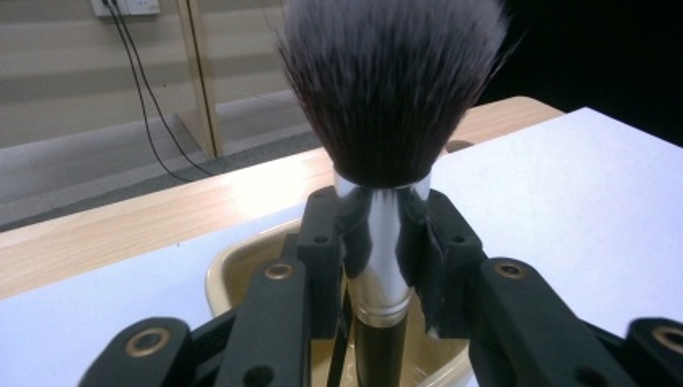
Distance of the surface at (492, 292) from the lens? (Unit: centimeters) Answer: about 6.6 cm
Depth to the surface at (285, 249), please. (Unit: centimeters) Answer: about 8.6 cm
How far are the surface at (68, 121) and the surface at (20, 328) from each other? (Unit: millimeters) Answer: about 1123 mm
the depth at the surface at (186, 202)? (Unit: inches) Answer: about 13.2 in
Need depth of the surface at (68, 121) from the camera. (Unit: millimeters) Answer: about 1072 mm
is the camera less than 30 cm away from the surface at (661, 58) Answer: no
